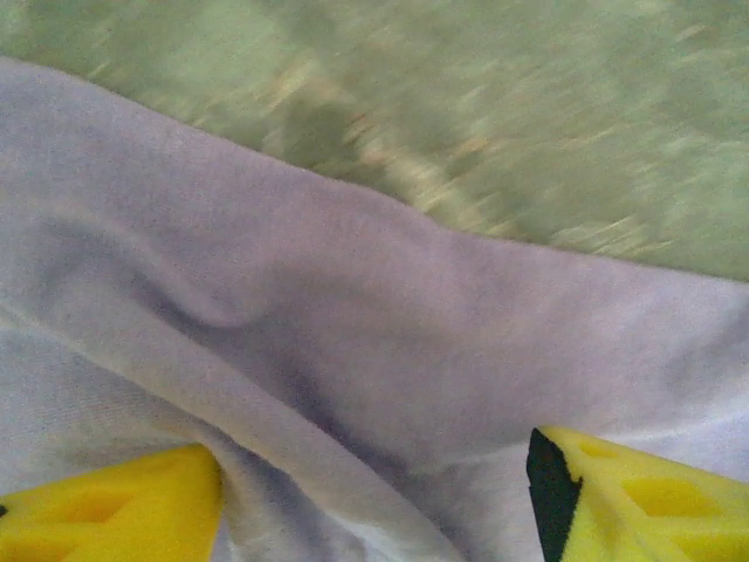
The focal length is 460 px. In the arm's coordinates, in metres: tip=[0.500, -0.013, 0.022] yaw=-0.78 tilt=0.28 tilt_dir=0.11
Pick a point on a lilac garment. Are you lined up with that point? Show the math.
Lilac garment: at (365, 357)
Going straight down, the gripper lands at: (370, 437)
Gap right in the picture ≈ -0.001 m
Gap up in the picture ≈ 0.019 m
Picture right, in the arm's axes = (cos(yaw), sin(yaw)) = (cos(-0.78), sin(-0.78)) = (0.711, -0.703)
Picture up, in the arm's axes = (-sin(yaw), cos(yaw)) = (0.703, 0.711)
Move = gap right · picture right + gap up · picture up = -0.001 · (0.711, -0.703) + 0.019 · (0.703, 0.711) = (0.013, 0.014) m
New position = tip + move = (0.500, -0.013) + (0.013, 0.014) = (0.513, 0.001) m
Length of the move = √(0.013² + 0.014²) = 0.019 m
Lined up (within 0.02 m)? 0.019 < 0.02, so yes
